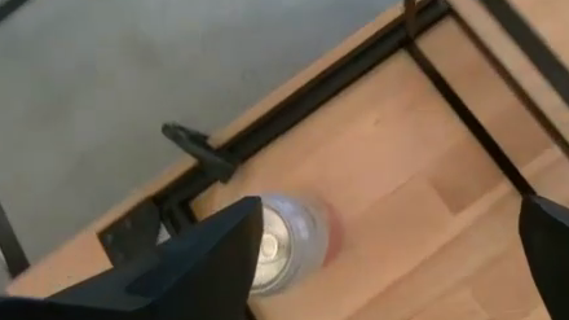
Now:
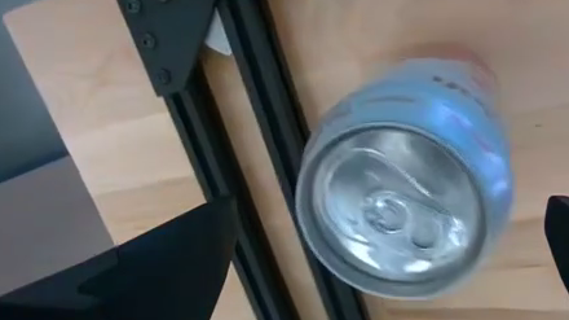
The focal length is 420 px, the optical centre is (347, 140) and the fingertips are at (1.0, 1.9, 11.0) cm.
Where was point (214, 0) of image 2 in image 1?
[159, 217]
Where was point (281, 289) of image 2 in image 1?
out of view
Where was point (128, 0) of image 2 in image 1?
[106, 236]
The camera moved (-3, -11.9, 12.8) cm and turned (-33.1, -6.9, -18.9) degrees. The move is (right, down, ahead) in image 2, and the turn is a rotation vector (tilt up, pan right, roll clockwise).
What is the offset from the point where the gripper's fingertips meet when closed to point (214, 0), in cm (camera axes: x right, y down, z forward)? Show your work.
Same point in image 1: (159, 217)
Lens distortion: small
With the camera's turn undone = (159, 217) rotated by (33.1, 6.9, 18.9) degrees = (228, -93)
Shift in y = -93 - 0 = -93 px
Pixels from centre = -93 - 140 = -233 px
Depth = (focal length · move down - pixels from centre · move ahead) / shift = (420 · (-11.9) - (-233) · 12.8) / (-93) = (-4998 - (-2982.4)) / (-93) = -2015.6 / (-93) = 21.7 cm
Right of the camera = (x - centre x) · depth / focal length = (214 - 347) · 21.7 / 420 = -6.9 cm
Down from the camera = (y - centre y) · depth / focal length = (0 - 140) · 21.7 / 420 = -7.2 cm
From the fingertips = (right, down, depth) - fingertips = (-6.9, -7.2, 21.7) - (1.0, 1.9, 11.0) = (-7.9, -9.1, 10.7) cm
Between the fingers? no
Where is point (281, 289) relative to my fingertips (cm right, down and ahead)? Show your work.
Same point in image 1: out of view, so can't triangulate
Depth by eye ≈ 29.1 cm
Right of the camera = (x - centre x) · depth / focal length = (281 - 347) · 29.1 / 420 = -4.6 cm
Down from the camera = (y - centre y) · depth / focal length = (289 - 140) · 29.1 / 420 = 10.3 cm
From the fingertips = (right, down, depth) - fingertips = (-4.6, 10.3, 29.1) - (1.0, 1.9, 11.0) = (-5.6, 8.4, 18.1) cm
Between the fingers? no
